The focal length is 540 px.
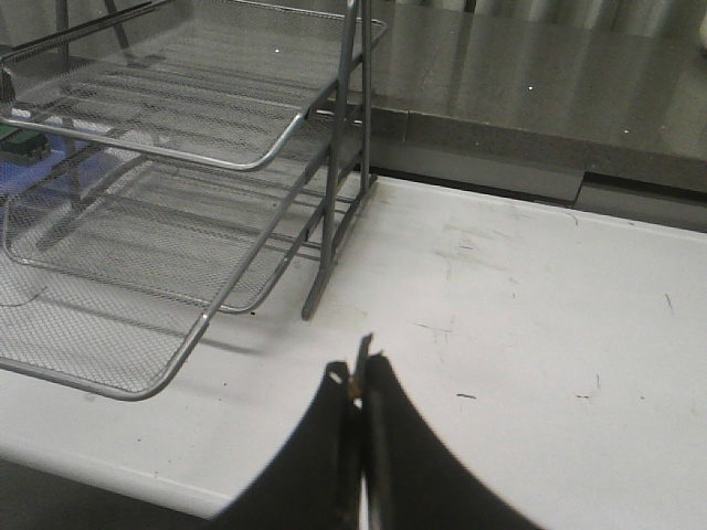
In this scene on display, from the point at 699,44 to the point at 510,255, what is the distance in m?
0.806

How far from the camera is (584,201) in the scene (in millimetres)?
688

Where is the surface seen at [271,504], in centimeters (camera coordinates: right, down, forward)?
(-1.0, 3.0, 6.6)

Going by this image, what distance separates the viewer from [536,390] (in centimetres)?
44.8

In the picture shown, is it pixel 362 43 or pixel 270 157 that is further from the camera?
pixel 362 43

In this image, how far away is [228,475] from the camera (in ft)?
1.207

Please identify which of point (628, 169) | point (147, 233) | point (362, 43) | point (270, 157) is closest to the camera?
point (270, 157)

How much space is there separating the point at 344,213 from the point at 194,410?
293 millimetres

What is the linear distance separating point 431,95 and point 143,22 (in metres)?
0.357

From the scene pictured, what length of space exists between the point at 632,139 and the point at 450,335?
1.162 ft

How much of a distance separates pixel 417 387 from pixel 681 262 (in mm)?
375

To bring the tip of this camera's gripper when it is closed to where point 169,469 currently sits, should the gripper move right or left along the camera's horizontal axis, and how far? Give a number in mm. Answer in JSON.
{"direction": "left", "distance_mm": 124}

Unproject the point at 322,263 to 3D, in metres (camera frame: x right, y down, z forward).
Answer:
(-0.027, 0.011, 0.527)

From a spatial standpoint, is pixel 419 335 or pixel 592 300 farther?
pixel 592 300

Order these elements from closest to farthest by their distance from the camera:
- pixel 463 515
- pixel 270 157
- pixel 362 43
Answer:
pixel 463 515 → pixel 270 157 → pixel 362 43

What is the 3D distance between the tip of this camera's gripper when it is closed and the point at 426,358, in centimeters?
36.3

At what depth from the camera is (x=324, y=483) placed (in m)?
0.071

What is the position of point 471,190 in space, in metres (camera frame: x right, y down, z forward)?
(0.159, -0.082, 0.717)

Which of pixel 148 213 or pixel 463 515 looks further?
pixel 148 213

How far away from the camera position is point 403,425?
0.278ft

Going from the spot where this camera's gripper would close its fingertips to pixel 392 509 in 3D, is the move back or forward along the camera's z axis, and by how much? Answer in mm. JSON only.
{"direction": "back", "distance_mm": 52}

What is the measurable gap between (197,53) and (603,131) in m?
0.480

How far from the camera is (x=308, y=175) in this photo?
44.9 cm

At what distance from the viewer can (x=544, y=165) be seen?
2.200 feet

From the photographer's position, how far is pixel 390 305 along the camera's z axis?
520 millimetres

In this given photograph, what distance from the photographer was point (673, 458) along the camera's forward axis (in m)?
0.404

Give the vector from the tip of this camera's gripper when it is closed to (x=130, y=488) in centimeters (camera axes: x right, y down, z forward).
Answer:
(-14.7, 12.3, 24.5)
